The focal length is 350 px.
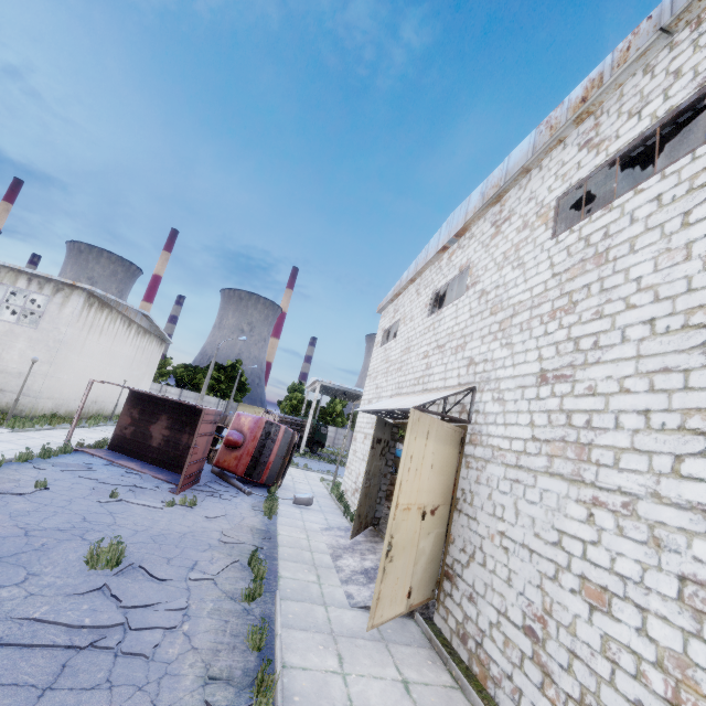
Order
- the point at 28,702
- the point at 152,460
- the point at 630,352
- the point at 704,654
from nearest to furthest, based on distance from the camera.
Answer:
the point at 704,654
the point at 28,702
the point at 630,352
the point at 152,460

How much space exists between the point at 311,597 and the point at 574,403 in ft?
21.5

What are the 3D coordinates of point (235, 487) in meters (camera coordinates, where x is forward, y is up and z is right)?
(15.49, -5.88, -5.16)

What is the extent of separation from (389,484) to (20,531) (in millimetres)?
15924

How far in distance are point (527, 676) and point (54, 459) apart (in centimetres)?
1596

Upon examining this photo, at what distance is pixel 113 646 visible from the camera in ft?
15.7

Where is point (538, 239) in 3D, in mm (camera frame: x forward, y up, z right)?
(7945, 2545, 4184)

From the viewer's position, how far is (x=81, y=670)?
4.36m

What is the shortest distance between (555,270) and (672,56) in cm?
363

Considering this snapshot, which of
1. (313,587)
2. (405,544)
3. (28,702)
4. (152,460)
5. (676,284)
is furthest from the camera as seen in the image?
(152,460)

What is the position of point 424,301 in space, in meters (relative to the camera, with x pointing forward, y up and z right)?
(14.53, 2.11, 2.93)

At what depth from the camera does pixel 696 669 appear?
345 centimetres

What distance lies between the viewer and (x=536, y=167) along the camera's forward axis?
889cm

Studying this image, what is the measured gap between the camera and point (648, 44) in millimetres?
6027

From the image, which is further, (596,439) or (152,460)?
(152,460)

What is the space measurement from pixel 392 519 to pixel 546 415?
3.33 m

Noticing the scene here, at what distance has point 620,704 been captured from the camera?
13.1 feet

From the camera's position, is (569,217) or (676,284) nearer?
(676,284)

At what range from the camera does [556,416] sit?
604 cm

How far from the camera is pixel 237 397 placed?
6494cm

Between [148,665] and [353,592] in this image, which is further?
[353,592]

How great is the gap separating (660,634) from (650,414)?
7.95ft

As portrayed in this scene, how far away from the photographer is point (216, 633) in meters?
5.65
